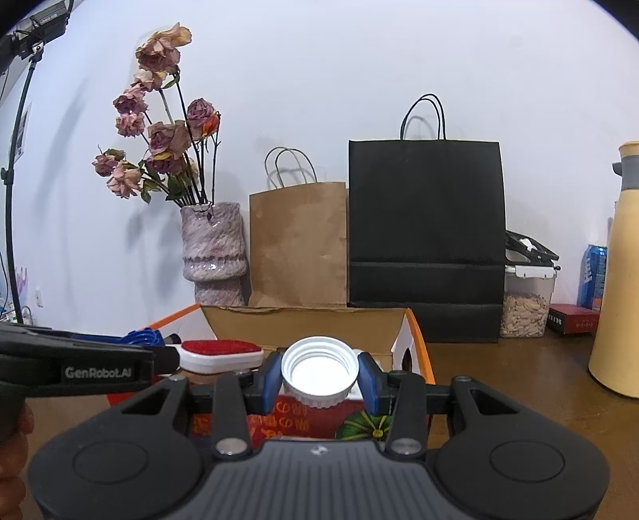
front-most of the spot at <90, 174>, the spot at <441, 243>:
the spot at <441, 243>
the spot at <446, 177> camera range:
40 cm
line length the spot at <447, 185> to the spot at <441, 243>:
9 cm
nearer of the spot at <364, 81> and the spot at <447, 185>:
the spot at <447, 185>
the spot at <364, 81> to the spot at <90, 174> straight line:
92 cm
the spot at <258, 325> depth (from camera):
44 cm
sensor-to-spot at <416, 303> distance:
45 cm
